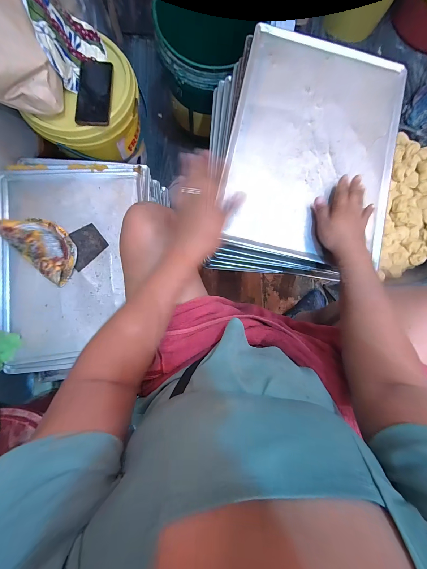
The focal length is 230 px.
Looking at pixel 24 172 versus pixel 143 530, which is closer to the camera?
pixel 143 530

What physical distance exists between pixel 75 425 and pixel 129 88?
2.319 ft

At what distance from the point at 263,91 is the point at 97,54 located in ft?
1.43

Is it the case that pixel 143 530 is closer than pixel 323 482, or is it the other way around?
pixel 143 530

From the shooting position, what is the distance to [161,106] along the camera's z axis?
0.88 metres

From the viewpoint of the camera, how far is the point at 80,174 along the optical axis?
589mm

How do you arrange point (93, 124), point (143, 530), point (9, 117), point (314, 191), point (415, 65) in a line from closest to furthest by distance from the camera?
point (143, 530), point (314, 191), point (93, 124), point (9, 117), point (415, 65)

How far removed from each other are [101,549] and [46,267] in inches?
21.03

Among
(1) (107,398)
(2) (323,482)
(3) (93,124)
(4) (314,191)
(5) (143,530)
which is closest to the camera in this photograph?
(5) (143,530)

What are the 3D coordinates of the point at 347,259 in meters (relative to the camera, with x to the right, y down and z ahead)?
(0.220, -0.042, 0.374)

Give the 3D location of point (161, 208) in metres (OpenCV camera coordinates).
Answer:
(-0.097, -0.142, 0.424)

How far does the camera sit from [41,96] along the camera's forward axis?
0.49 metres

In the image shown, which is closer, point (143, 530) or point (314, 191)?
point (143, 530)

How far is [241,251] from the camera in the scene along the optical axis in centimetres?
45.3

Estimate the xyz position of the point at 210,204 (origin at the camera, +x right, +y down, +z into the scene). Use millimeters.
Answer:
(-4, -110, 314)

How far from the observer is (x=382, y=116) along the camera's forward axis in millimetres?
472

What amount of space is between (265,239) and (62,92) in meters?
0.57

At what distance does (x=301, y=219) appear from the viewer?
0.44 metres

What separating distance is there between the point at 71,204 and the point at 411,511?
2.451 ft

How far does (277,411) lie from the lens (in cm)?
24.7

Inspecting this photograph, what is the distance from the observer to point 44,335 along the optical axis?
1.774 ft

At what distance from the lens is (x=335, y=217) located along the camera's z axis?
400mm

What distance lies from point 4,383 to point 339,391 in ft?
2.99
